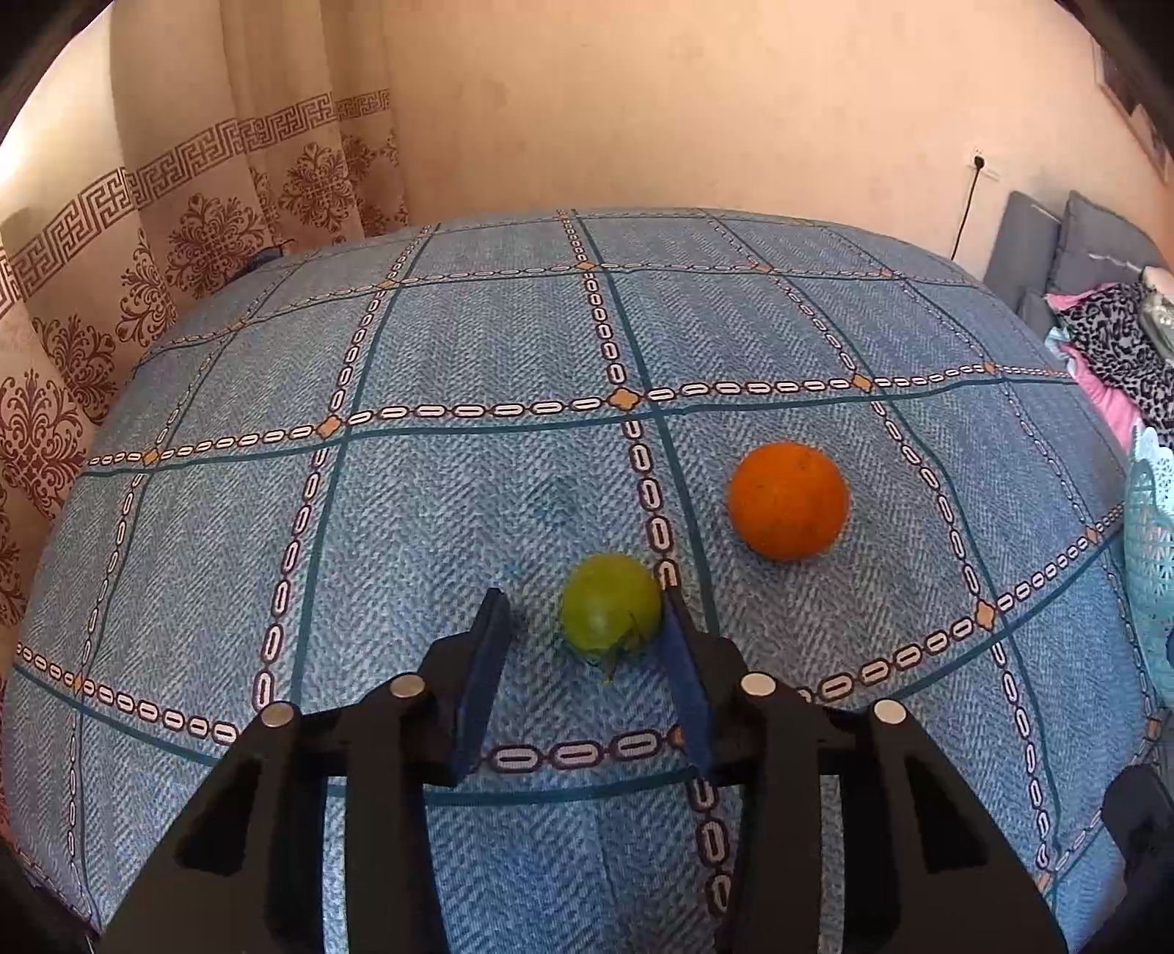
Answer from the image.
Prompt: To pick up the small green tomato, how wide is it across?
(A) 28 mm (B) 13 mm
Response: A

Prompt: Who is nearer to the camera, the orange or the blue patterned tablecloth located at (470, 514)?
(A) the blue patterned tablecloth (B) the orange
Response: B

